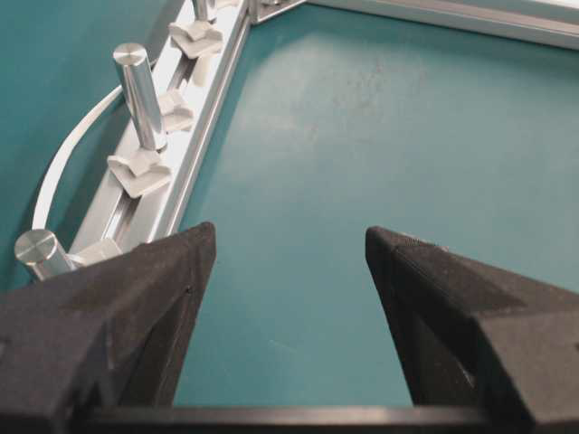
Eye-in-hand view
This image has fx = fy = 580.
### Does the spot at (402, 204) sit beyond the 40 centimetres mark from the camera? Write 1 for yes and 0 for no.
0

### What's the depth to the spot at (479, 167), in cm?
28.2 centimetres

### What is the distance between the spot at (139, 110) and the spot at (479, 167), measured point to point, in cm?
16.4 centimetres

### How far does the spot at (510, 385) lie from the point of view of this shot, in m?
0.079 metres

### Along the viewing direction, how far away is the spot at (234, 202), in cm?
26.7 centimetres

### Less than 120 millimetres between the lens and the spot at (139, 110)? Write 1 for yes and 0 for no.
0

